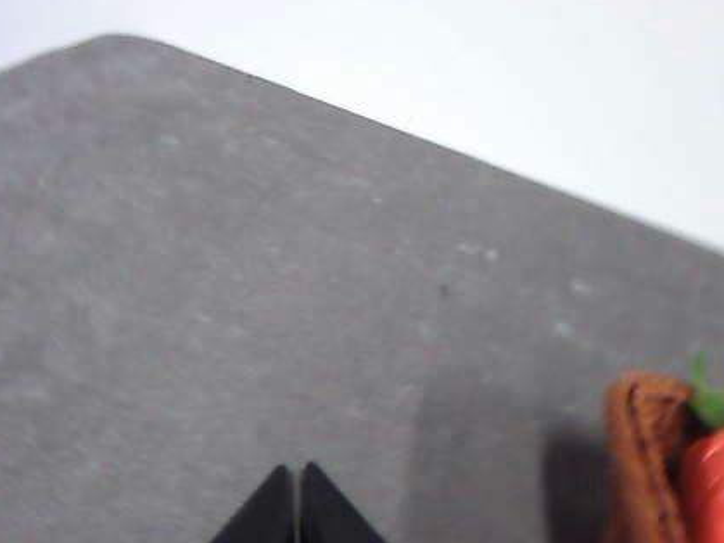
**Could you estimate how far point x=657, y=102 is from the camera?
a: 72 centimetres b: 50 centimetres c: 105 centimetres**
a

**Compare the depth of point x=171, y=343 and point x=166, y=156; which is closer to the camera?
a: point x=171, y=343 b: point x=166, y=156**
a

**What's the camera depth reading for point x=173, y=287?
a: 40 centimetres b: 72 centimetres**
a

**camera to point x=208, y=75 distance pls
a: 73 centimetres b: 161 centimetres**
a

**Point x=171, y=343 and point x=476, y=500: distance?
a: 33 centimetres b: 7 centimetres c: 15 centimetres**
c

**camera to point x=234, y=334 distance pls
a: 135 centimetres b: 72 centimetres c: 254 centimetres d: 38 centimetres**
d

